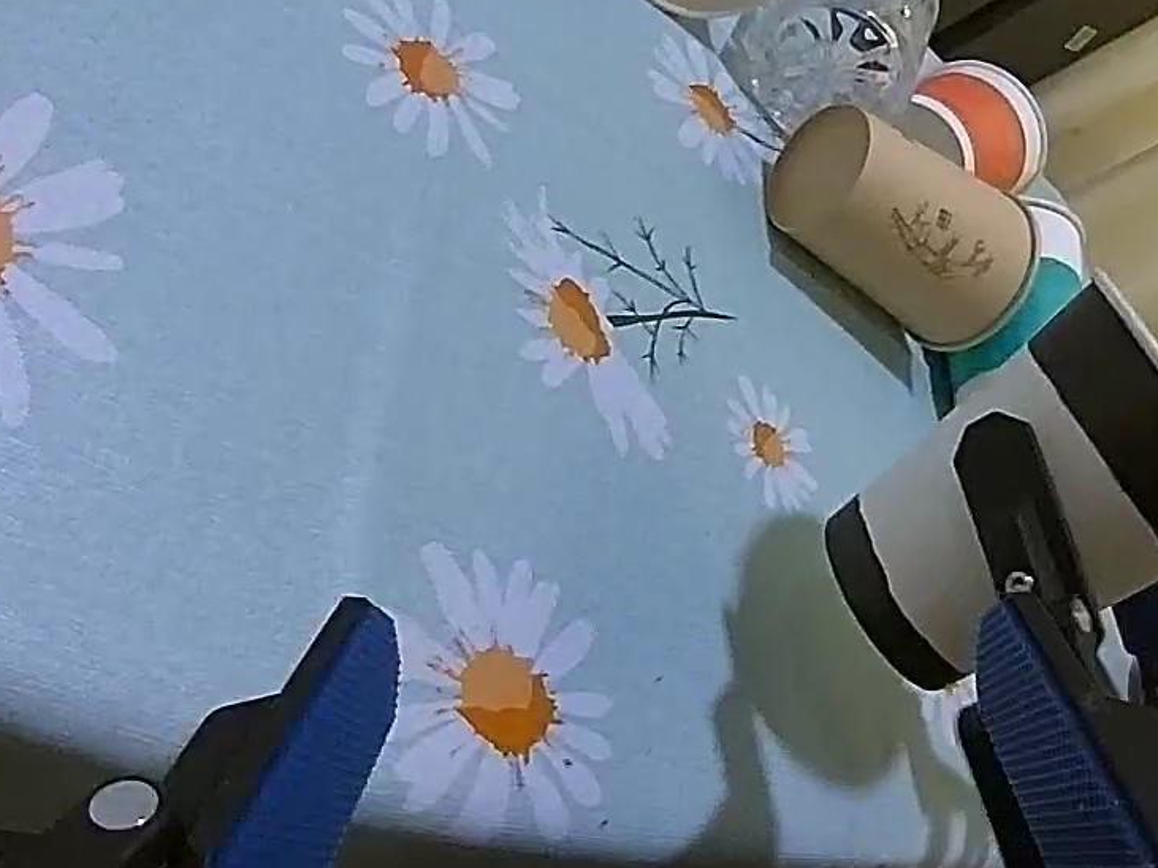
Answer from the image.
Question: In standard pixel coordinates, does the black-banded paper cup at (1150, 485) have a smaller x-coordinate than the brown paper cup at (922, 235)?
(A) no
(B) yes
Answer: (A)

Question: If this image loads line by line from the bottom up, which of the brown paper cup at (922, 235) or the black-banded paper cup at (1150, 485) appears on screen first?
(A) the brown paper cup
(B) the black-banded paper cup
Answer: (B)

Question: Of the right or left border of the picture, which does the brown paper cup at (922, 235) sit nearer to?
(A) left
(B) right
Answer: (B)

Question: If this photo were printed and then turned round through a half circle, which side would the black-banded paper cup at (1150, 485) be on, right or left?
(A) left
(B) right
Answer: (A)

Question: Tearing strips off a print of this image starting at its bottom, which of the brown paper cup at (922, 235) or the black-banded paper cup at (1150, 485) is torn away first?
(A) the brown paper cup
(B) the black-banded paper cup
Answer: (B)

